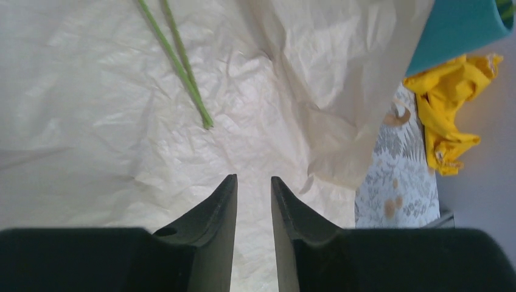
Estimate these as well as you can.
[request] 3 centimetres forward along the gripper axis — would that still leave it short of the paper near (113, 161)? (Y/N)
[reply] Y.
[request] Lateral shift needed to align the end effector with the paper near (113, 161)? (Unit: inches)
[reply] Probably 4.9 inches left.
